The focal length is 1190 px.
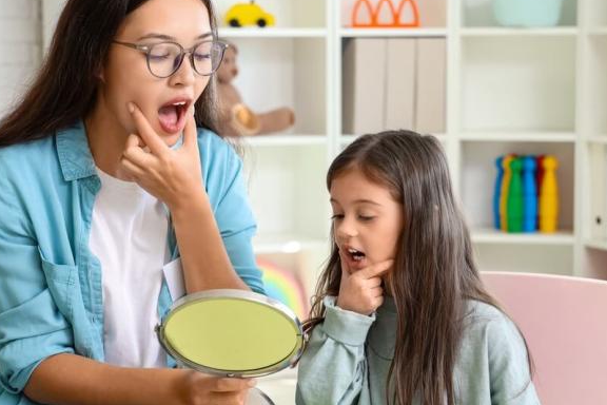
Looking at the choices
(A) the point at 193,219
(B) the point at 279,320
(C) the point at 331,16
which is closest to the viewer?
(B) the point at 279,320

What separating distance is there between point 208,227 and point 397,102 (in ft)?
7.99

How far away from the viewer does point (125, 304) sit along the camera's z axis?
161 cm

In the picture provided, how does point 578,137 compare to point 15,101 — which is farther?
point 578,137

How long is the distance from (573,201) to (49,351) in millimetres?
2933

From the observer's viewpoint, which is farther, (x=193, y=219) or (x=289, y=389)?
(x=289, y=389)

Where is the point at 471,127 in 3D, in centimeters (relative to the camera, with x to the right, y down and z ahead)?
(61, -27, 427)

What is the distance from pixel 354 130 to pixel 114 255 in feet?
7.93

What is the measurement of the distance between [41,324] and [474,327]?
22.0 inches

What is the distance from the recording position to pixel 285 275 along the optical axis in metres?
4.11

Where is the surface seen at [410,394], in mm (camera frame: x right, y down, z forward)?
(129, 232, 1439)

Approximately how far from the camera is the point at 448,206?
1572mm

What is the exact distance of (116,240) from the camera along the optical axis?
163cm

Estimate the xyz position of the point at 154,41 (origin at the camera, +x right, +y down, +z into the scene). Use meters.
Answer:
(-0.19, -0.21, 1.53)

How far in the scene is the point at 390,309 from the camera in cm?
155

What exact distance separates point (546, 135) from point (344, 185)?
8.30 ft

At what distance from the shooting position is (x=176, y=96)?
5.07ft

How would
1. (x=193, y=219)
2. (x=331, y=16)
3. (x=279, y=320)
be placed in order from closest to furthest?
(x=279, y=320) < (x=193, y=219) < (x=331, y=16)

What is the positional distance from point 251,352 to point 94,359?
40 cm

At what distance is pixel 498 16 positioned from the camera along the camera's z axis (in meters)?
3.97

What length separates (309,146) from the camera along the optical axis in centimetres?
410

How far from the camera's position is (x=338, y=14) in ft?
12.8

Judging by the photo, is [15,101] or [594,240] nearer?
[15,101]
